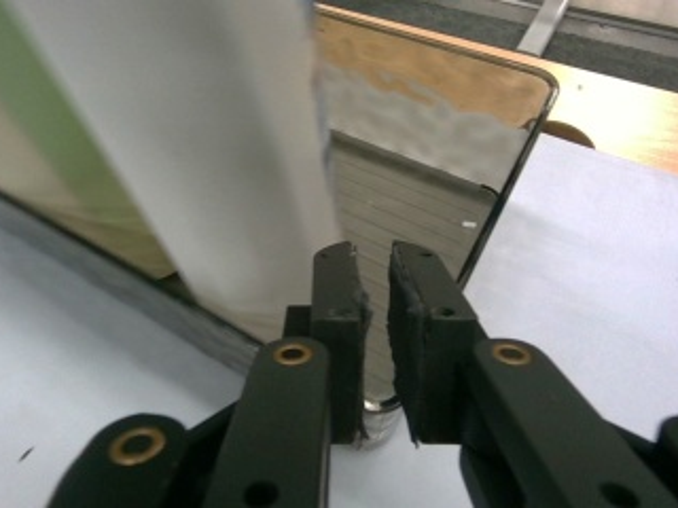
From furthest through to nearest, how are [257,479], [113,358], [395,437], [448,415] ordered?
[113,358]
[395,437]
[448,415]
[257,479]

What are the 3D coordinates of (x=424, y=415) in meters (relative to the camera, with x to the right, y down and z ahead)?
(0.015, 0.028, 0.080)

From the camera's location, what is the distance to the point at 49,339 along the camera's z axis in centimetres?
21.6

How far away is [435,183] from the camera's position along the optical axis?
0.252 metres

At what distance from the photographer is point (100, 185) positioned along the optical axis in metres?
0.163

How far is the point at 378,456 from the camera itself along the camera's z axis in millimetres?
184

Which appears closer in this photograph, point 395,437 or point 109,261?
point 109,261

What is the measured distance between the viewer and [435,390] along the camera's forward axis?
0.079 metres

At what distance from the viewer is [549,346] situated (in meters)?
0.204

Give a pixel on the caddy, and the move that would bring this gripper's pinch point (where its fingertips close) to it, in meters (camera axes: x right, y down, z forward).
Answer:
[433,200], offset (0.043, -0.037, 0.134)

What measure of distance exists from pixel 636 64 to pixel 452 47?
4.384 ft

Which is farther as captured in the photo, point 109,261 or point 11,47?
point 109,261

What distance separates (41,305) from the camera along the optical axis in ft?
0.740

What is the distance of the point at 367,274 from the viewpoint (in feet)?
0.741

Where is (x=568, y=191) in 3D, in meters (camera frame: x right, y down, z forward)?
(0.123, -0.033, 0.247)

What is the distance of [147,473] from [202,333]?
0.117 meters

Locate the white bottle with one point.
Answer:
(202, 136)

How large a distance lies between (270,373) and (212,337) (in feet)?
0.324

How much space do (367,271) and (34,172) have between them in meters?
0.143
